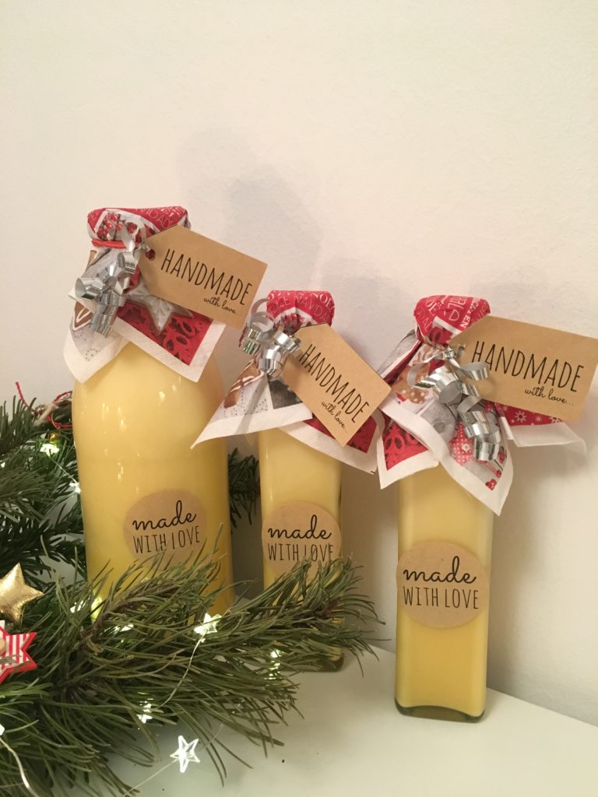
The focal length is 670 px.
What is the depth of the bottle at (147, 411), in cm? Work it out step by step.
Edges: (137, 209), (152, 565)
Physical size ≈ 20.7 cm
Apparent size = √((152 - 137)² + (565 - 209)²) = 356 px
Depth = focal length · physical size / apparent size = 670 · 20.7 / 356 = 39.0 cm
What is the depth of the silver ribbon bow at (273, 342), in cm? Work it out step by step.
Edges: (254, 303), (295, 354)
Physical size ≈ 3.3 cm
Apparent size = √((295 - 254)² + (354 - 303)²) = 65 px
Depth = focal length · physical size / apparent size = 670 · 3.3 / 65 = 34.0 cm
